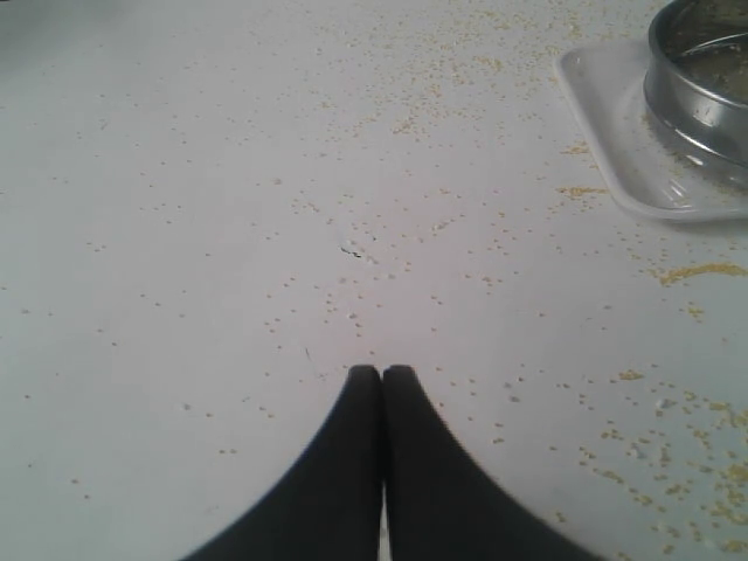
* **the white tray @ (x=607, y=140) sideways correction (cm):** right 14.7
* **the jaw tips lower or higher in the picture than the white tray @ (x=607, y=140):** lower
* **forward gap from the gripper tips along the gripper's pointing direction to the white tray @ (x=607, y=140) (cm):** 26.9
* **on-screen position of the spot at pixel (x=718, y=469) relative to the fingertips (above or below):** below
